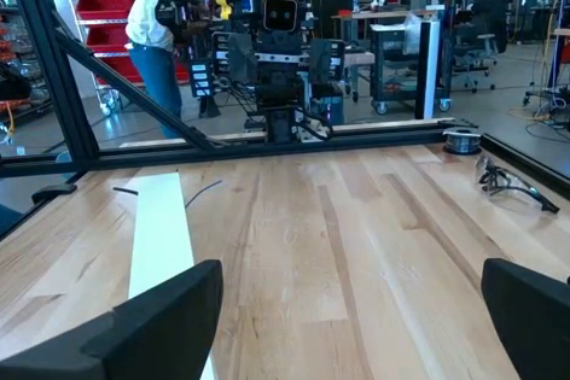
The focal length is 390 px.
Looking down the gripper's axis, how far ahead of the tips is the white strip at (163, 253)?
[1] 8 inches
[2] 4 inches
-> 1
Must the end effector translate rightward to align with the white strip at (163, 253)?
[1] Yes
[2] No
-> 2
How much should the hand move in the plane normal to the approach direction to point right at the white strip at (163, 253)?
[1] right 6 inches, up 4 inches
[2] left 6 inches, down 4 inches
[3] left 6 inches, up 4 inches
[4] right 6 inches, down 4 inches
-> 2
